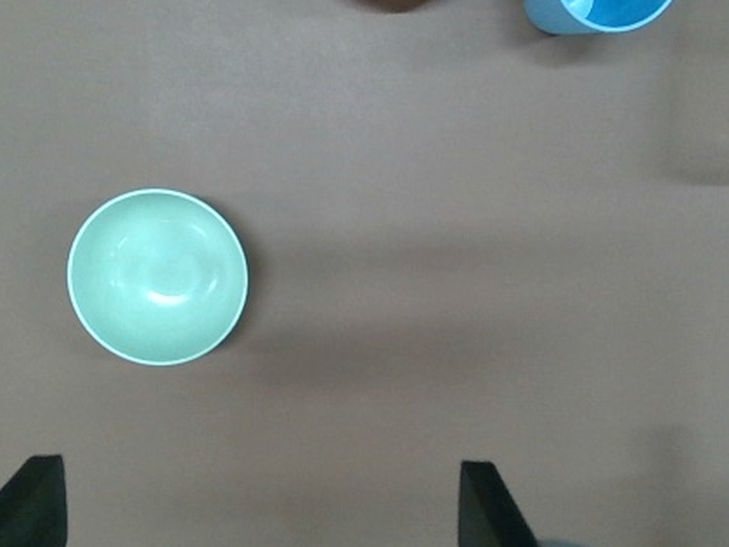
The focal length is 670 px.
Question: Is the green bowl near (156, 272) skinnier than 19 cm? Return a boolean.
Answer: True

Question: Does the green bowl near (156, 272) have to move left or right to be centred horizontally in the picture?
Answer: Right.

